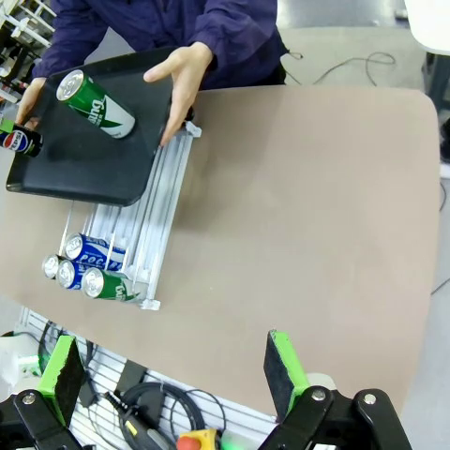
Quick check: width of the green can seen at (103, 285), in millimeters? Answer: 47 mm or so.
